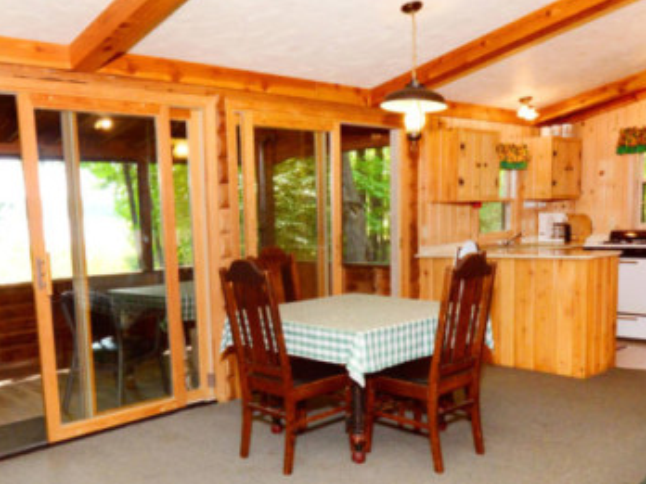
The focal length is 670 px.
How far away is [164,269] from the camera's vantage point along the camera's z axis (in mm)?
4384

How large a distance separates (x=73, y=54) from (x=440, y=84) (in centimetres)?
299

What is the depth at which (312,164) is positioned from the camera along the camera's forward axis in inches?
217

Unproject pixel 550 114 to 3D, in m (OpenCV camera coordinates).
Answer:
(2.40, -1.32, 7.31)

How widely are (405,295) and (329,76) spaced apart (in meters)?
2.09

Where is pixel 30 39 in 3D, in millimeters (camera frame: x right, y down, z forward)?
(-1591, -1081, 3731)

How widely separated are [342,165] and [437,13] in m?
1.71

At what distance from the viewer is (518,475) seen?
3201 millimetres

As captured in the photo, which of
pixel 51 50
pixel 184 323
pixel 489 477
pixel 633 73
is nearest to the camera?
pixel 489 477

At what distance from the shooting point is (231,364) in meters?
4.69

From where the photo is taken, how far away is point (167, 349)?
4547 mm

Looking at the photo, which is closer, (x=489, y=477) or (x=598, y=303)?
(x=489, y=477)

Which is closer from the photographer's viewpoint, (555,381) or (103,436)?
(103,436)

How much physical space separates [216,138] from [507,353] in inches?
114

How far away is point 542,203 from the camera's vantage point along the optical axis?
25.5 feet

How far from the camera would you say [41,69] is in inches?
150

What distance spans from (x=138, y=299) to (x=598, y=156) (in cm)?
546

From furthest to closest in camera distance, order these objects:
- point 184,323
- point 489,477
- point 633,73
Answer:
point 633,73 > point 184,323 > point 489,477

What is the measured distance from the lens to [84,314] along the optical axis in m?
4.02

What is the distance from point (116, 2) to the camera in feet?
11.2

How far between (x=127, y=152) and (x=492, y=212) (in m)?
4.21

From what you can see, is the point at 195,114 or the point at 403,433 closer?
the point at 403,433

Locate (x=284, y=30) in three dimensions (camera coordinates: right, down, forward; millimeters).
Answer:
(-238, -1274, 4250)
